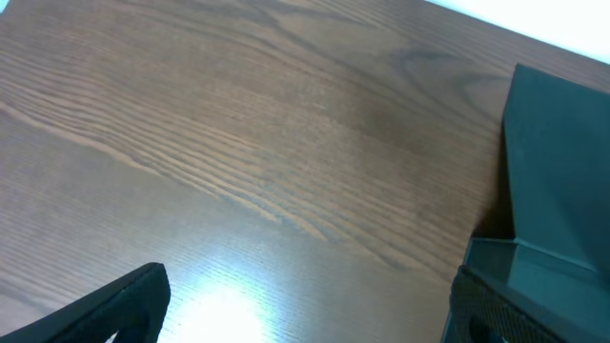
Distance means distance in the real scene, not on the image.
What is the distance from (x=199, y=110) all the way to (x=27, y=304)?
0.997 ft

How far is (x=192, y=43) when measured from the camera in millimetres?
411

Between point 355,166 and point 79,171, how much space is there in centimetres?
34.6

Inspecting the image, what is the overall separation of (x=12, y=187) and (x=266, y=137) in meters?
0.320

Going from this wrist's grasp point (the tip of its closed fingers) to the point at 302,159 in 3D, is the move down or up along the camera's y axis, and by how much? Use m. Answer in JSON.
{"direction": "up", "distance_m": 0.049}

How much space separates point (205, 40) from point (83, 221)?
27.6 centimetres

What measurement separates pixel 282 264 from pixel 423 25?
0.366 metres

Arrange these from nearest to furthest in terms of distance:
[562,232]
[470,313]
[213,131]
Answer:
[470,313] < [562,232] < [213,131]

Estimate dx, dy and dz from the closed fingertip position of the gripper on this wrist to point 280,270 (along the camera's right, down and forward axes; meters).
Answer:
(-0.031, 0.083, 0.273)

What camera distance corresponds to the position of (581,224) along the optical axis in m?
0.320

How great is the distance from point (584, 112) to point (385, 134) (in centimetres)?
26.5

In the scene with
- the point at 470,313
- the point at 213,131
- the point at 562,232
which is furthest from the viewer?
the point at 213,131

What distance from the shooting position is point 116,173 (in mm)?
383

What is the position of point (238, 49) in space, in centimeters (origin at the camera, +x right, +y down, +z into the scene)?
(-9.1, -16.3, 41.1)

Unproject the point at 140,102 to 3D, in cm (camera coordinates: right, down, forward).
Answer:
(-21.5, -9.0, 39.8)

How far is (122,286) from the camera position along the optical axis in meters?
0.075

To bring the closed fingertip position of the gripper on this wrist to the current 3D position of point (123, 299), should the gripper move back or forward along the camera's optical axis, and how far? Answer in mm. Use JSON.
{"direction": "back", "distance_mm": 22}

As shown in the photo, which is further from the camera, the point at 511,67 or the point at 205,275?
the point at 511,67

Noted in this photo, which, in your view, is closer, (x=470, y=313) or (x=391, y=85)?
(x=470, y=313)

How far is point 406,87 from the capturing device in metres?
0.405

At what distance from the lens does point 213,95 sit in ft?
1.313

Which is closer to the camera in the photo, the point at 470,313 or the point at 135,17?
the point at 470,313

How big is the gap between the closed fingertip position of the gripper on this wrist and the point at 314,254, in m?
0.284

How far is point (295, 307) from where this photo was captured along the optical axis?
362 millimetres

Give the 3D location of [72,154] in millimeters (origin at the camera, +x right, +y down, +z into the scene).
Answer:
(-296, -21, 386)

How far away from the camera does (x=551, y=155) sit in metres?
0.371

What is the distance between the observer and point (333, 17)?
42.0cm
